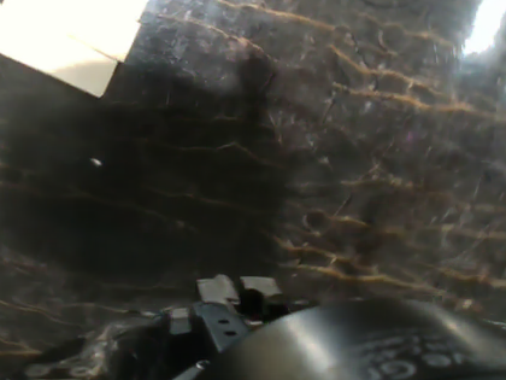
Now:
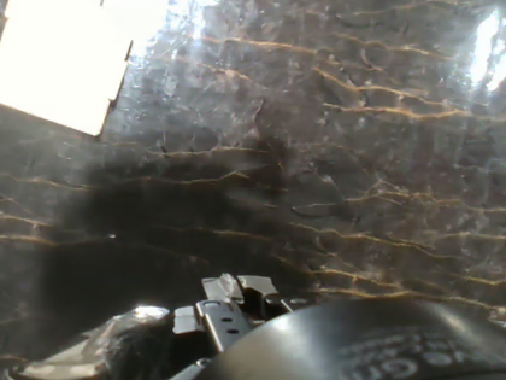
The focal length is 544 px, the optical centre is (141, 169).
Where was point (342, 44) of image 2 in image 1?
[361, 23]
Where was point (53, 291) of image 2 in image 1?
[38, 241]
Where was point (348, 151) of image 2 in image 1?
[350, 134]
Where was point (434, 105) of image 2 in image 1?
[442, 97]
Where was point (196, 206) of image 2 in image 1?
[190, 173]
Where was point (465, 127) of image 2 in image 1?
[468, 122]
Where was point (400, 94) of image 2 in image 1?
[410, 82]
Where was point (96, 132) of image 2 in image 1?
[100, 93]
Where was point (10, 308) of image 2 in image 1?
out of view
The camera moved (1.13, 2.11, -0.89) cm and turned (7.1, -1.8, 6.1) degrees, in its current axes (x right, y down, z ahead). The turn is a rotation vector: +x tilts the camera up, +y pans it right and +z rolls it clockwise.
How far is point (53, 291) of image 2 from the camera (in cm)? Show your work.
Same point in image 1: (38, 241)
Lens distortion: small
With the camera's turn undone = (38, 241) rotated by (-7.1, 1.8, -6.1) degrees = (65, 320)
Shift in y = 320 - 291 = 29 px
Pixels from centre = 320 - 169 = 151 px
Depth = (focal length × move down - pixels from centre × move ahead) / shift = (544 × 2.11 - 151 × (-0.89)) / 29 = (1147.84 - (-134.39)) / 29 = 1282.23 / 29 = 44.2 cm
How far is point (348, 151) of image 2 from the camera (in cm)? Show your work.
Same point in image 1: (350, 134)
Lens distortion: small
With the camera's turn undone = (350, 134) rotated by (-7.1, 1.8, -6.1) degrees = (368, 178)
Shift in y = 178 - 151 = 27 px
Pixels from centre = 178 - 169 = 9 px
Depth = (focal length × move down - pixels from centre × move ahead) / shift = (544 × 2.11 - 9 × (-0.89)) / 27 = (1147.84 - (-8.01)) / 27 = 1155.85 / 27 = 42.8 cm
